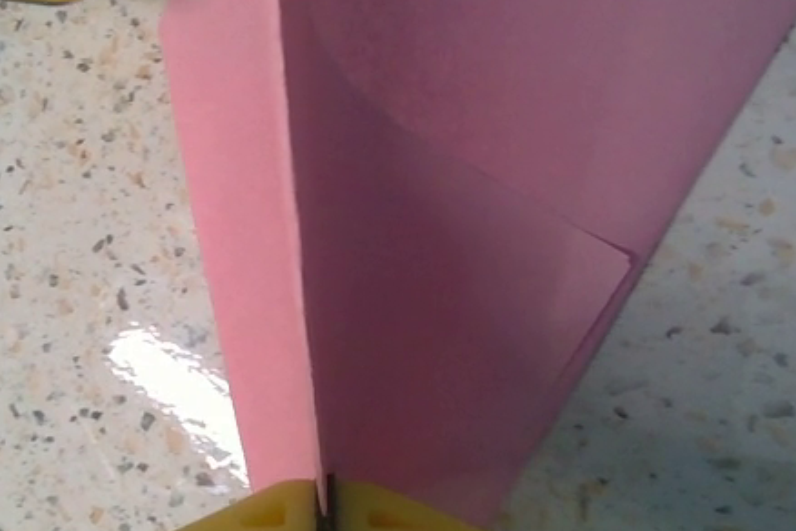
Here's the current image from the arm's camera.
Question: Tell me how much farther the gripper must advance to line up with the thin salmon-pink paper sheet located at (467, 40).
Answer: 0.047 m

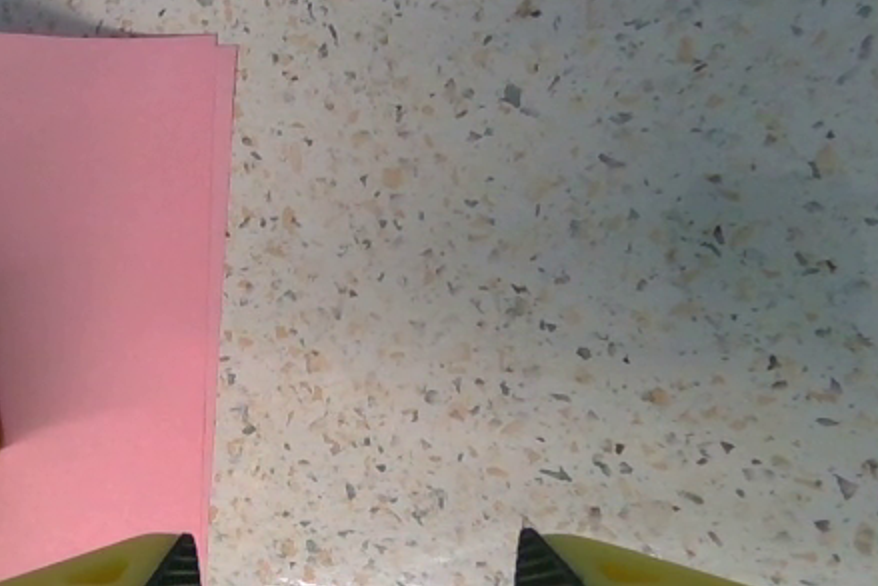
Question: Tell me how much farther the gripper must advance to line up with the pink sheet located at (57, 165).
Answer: 0.109 m

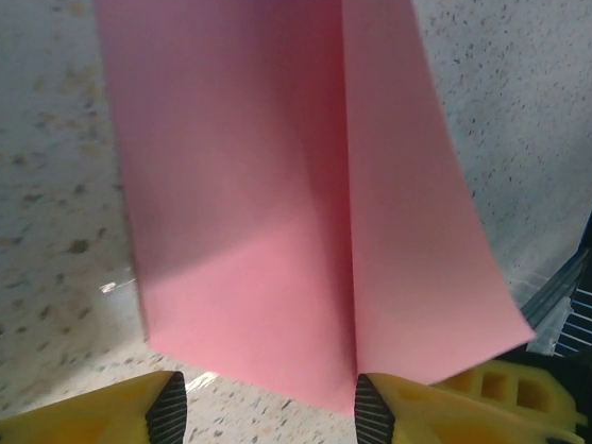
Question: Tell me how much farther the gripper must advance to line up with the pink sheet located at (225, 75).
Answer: 0.038 m

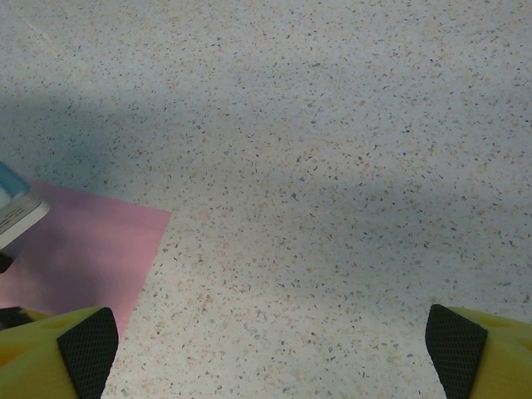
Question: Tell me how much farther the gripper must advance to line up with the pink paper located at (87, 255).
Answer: 0.154 m

